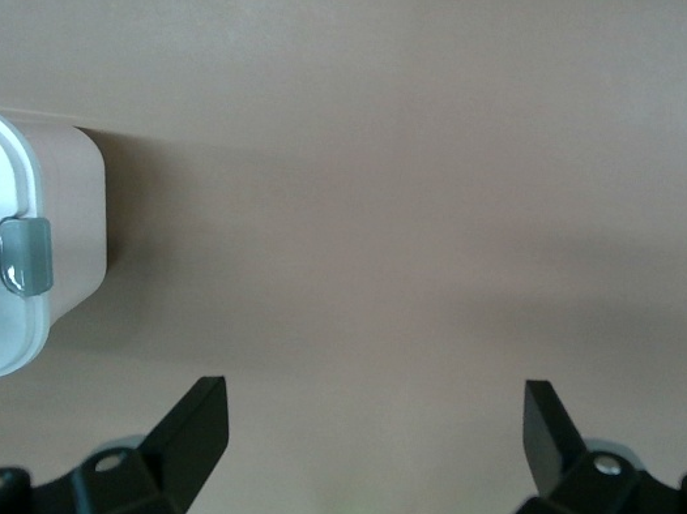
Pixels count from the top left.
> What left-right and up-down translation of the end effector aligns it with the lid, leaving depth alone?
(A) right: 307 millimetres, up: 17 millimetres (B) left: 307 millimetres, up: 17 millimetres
(B)
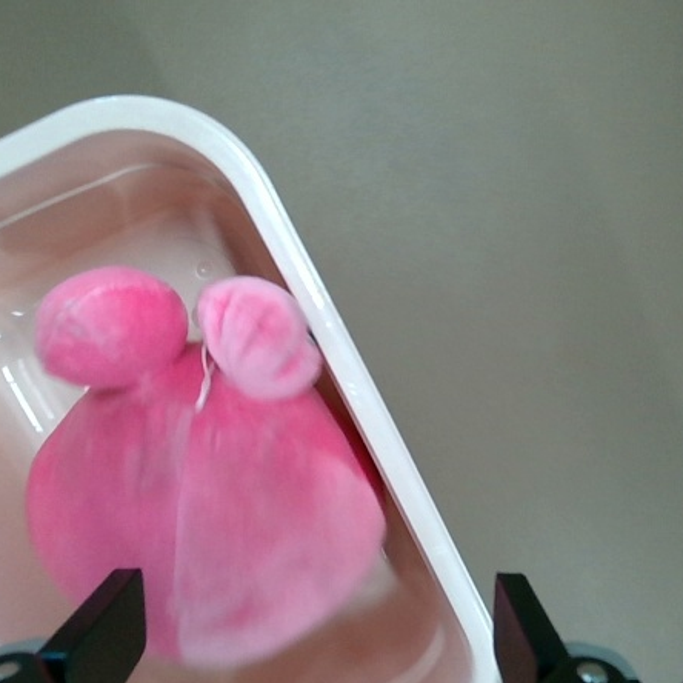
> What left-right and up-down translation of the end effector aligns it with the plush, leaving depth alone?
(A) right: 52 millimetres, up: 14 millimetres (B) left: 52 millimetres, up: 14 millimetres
(B)
